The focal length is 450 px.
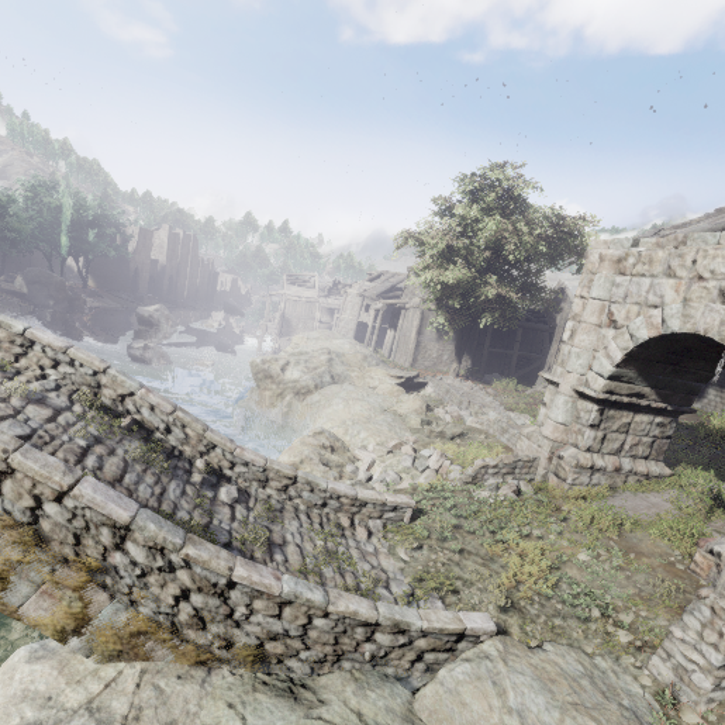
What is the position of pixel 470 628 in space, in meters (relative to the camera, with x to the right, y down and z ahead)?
(1.59, 3.95, 6.53)

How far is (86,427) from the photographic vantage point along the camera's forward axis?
7.33 m

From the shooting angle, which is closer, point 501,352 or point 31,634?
point 31,634

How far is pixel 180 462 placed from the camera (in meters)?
8.39

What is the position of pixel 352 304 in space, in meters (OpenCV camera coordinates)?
(-1.24, -6.34, 51.17)

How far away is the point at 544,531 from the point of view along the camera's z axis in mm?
9661

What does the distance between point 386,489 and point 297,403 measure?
9895mm

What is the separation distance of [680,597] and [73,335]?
38951 mm

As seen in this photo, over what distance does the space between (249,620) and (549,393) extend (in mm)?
10177

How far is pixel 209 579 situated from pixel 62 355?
523cm

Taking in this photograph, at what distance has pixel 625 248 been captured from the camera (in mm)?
11380

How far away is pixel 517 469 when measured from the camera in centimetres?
1208

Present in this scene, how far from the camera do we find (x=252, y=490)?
922 cm

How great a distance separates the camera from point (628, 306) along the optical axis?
1090 centimetres

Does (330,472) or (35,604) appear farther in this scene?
(330,472)

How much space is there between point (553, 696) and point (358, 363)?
2150cm

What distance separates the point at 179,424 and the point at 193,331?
4660cm

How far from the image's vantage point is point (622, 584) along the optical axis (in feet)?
26.0

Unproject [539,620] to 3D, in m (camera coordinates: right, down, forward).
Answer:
(2.95, 4.33, 7.45)

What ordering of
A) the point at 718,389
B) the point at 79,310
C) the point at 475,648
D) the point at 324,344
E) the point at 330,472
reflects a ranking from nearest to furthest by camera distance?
1. the point at 475,648
2. the point at 330,472
3. the point at 718,389
4. the point at 324,344
5. the point at 79,310

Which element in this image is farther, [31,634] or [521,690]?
[31,634]

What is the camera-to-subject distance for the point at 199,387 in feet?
86.3

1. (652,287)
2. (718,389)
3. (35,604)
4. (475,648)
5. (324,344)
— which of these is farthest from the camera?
(324,344)
